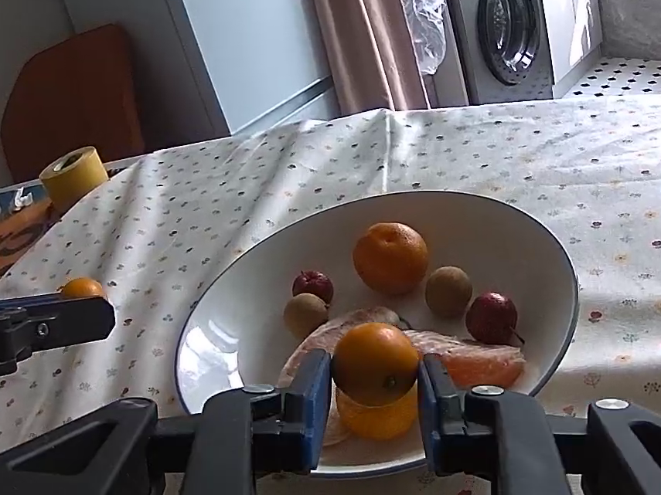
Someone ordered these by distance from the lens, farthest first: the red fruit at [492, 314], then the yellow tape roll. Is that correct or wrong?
wrong
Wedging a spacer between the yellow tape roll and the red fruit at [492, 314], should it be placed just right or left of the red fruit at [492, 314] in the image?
left
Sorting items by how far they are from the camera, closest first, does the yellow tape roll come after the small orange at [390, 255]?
yes
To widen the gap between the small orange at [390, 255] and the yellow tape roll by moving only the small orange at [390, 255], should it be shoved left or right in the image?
right
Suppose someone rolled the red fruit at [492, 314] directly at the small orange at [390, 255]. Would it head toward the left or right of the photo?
left
